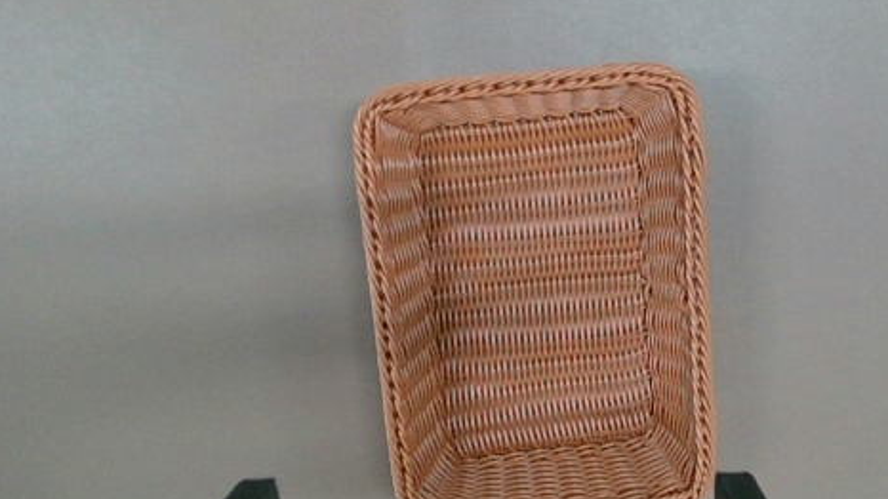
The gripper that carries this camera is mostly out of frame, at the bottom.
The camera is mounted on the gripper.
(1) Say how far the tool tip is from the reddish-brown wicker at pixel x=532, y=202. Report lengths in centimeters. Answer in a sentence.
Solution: The reddish-brown wicker at pixel x=532, y=202 is located 42.6 centimeters from the end effector's fingertips.
